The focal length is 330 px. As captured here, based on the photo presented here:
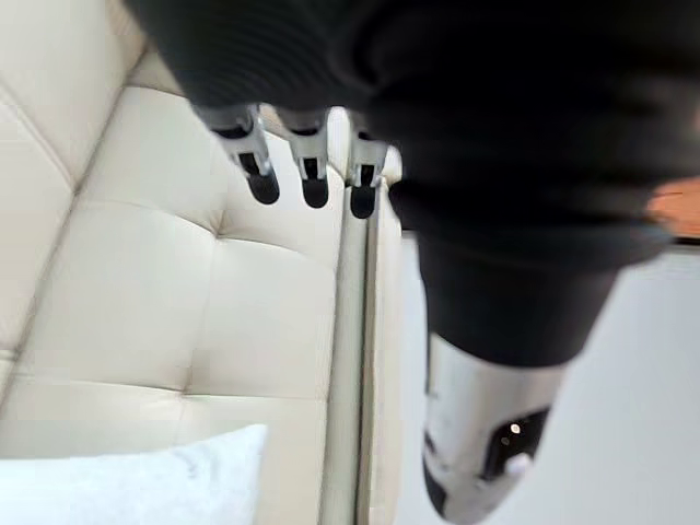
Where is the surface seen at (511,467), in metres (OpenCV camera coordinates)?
(0.035, 0.045, 0.076)

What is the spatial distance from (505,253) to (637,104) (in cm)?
2.4

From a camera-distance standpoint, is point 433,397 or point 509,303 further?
point 433,397

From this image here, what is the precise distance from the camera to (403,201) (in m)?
0.06

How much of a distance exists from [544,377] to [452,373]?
0.056 feet

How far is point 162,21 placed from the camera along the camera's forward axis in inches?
2.29

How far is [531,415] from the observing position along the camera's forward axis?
0.222 feet

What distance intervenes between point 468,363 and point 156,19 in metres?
0.08

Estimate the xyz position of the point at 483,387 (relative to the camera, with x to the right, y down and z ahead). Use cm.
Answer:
(2.4, 2.2, 6.3)

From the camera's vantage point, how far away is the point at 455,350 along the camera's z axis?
0.210 feet

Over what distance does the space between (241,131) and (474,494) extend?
0.12 metres

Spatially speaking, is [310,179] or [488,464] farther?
[310,179]

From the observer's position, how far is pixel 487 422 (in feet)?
0.22

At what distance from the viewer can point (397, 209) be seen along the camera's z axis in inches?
2.50

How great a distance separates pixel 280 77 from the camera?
0.199 ft

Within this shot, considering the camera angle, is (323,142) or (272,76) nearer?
(272,76)

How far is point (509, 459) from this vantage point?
0.239 ft

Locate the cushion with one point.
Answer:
[132,481]
